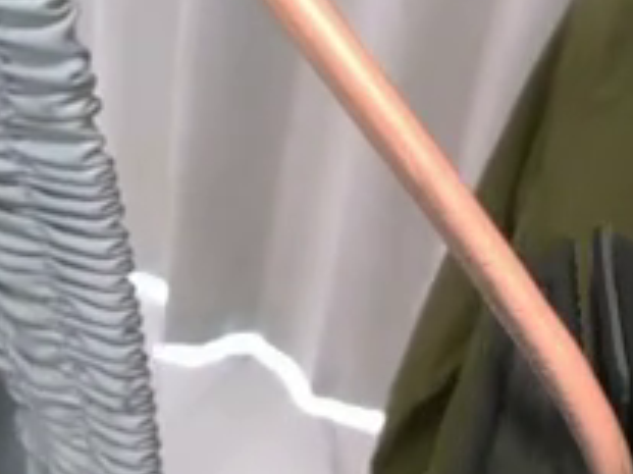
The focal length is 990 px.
Checking: how far is the spot at [175, 414] from my camera right now?
(A) 0.74 m
(B) 1.46 m
Answer: (B)
In this image, is the spot at [279, 169] over 0.61 m away from the camera?
(A) Yes
(B) No
Answer: (A)
How much distance separates the camera from the spot at [209, 65]?
(A) 0.85 m
(B) 1.29 m
Answer: (B)
The spot at [209, 163] is how far from the camera?
(A) 2.58 m
(B) 0.73 m
(C) 1.38 m
Answer: (C)
How far apart are the spot at [279, 169] and the spot at [209, 163] in real space, point to point?
(A) 0.19 m
(B) 0.09 m
Answer: (B)
Give me the depth of the spot at [221, 117].
(A) 0.84 m
(B) 2.11 m
(C) 3.34 m
(D) 1.33 m
Answer: (D)
Work out how far the spot at [194, 227] is from the camera's viewpoint.
(A) 1.44 m
(B) 4.39 m
(C) 0.82 m
(D) 2.51 m
Answer: (A)
